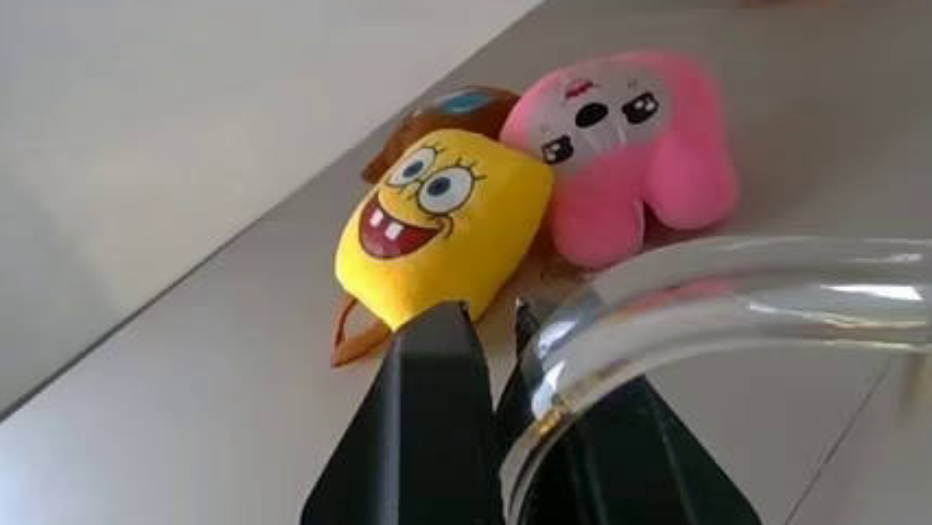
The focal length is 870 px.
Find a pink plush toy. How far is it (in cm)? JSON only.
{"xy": [631, 132], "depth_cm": 33.5}
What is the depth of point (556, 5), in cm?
63.6
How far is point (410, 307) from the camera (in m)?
0.331
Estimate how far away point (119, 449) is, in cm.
39.7
